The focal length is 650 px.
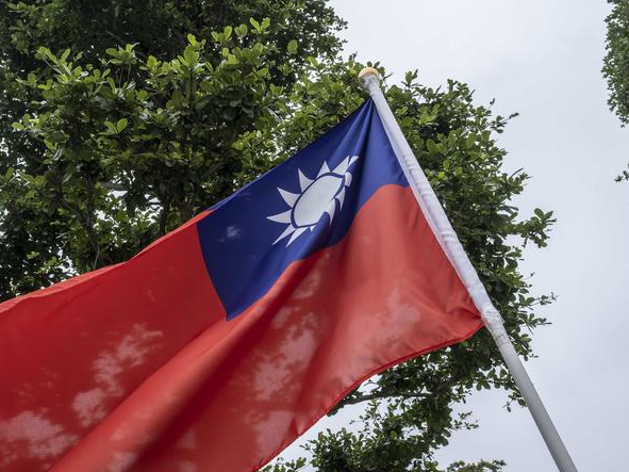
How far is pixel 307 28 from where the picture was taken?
11579mm

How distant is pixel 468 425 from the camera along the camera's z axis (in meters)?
11.1

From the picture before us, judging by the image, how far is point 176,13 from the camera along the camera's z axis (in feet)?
31.4

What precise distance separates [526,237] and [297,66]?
510cm

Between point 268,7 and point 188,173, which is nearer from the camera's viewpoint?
point 188,173

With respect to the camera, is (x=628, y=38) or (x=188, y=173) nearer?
(x=188, y=173)

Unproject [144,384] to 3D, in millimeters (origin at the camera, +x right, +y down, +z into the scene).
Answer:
(-1050, 915, 3922)

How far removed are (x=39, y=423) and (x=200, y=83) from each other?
422 cm

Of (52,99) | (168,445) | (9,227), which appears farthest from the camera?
(9,227)

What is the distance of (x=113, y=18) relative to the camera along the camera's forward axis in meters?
9.43

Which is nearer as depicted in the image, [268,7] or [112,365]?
[112,365]

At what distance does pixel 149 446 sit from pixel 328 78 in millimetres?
5379

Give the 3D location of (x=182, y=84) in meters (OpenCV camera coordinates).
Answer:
(-1.42, -1.63, 6.86)

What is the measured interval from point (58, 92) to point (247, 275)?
3508mm

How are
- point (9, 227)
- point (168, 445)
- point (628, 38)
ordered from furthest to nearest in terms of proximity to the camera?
1. point (628, 38)
2. point (9, 227)
3. point (168, 445)

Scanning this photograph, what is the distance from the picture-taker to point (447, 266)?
3965 mm

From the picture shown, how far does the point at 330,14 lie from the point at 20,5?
17.7ft

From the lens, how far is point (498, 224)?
7.95 meters

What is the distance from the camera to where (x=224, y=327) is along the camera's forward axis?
4.12 metres

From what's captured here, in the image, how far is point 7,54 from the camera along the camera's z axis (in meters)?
9.98

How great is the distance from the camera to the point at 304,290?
4.20m

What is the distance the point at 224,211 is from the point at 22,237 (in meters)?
5.80

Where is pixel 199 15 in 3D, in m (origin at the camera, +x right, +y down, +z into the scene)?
(-1.82, -3.50, 10.12)
